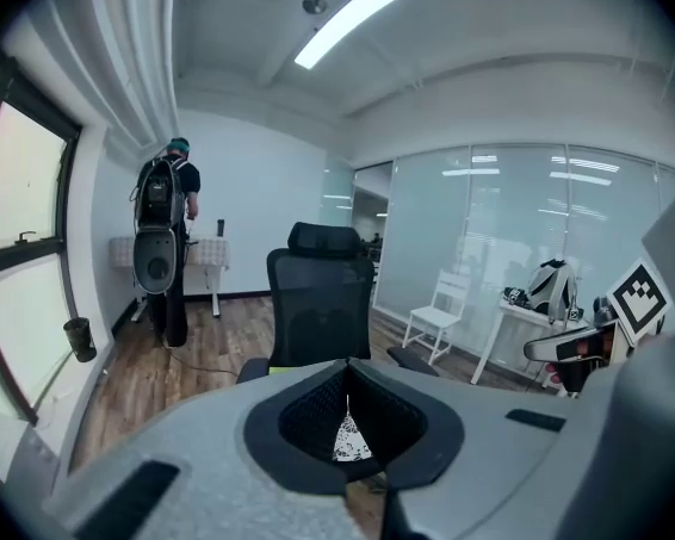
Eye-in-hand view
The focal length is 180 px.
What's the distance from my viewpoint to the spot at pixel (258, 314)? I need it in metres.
From the look of it, the spot at pixel (258, 314) is 2.08 m from the camera.

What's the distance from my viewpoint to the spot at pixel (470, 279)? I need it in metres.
From the look of it, the spot at pixel (470, 279) is 1.68 m from the camera.

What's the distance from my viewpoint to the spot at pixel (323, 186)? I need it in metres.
From the look of it, the spot at pixel (323, 186) is 2.80 m from the camera.

